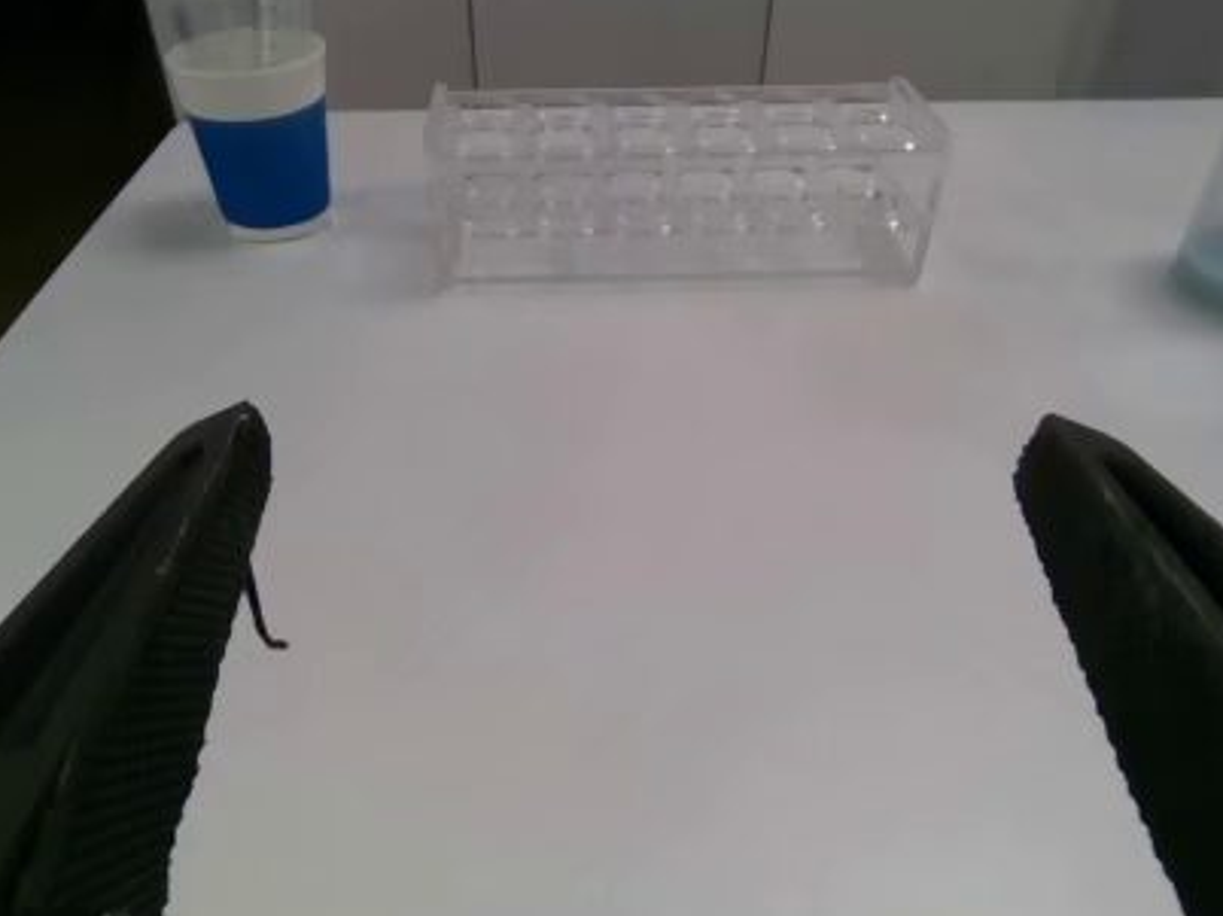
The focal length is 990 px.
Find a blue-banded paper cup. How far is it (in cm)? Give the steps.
Pixel: (247, 95)
Edges: (243, 28), (252, 238)
Size in pixels = sqrt((252 - 243)**2 + (238 - 28)**2) = 210 px
Real size ~ 10.3 cm
Distance from the camera = focal length * real size / size in pixels = 990 * 10.3 / 210 = 48.6 cm
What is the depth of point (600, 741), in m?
0.29
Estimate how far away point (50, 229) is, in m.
2.19
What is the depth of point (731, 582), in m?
0.33
